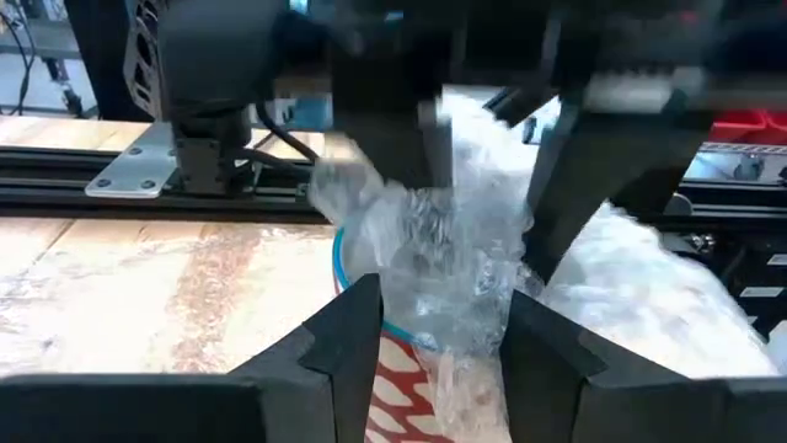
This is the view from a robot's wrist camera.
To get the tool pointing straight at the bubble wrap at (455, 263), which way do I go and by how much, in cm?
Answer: 0.6 cm right / 0.9 cm up
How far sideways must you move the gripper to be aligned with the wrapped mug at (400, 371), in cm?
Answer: 0.9 cm left
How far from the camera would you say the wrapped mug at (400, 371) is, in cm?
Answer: 10.8 cm
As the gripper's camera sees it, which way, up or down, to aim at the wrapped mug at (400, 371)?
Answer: down
